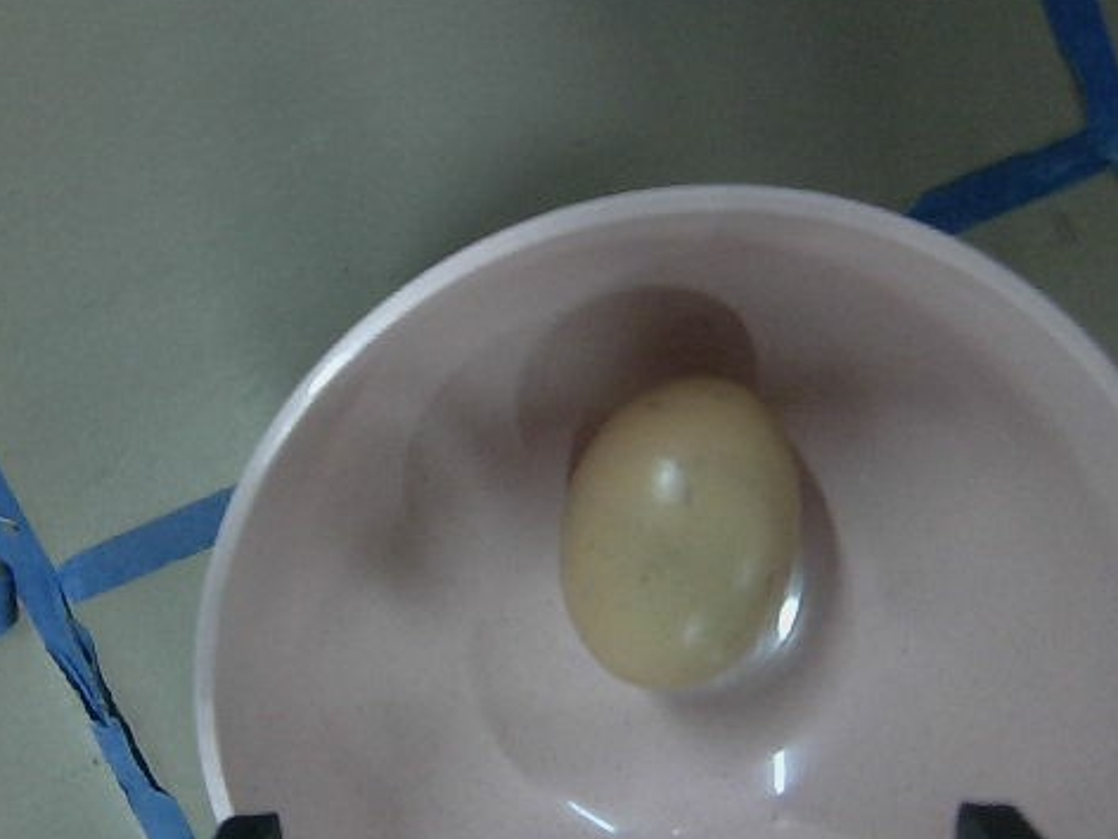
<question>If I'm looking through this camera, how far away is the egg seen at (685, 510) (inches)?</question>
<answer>7 in</answer>
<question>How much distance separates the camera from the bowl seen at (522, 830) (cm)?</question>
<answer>22 cm</answer>
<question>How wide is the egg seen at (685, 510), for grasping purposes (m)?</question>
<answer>0.04 m</answer>
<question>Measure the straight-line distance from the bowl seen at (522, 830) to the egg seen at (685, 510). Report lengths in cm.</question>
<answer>8 cm</answer>
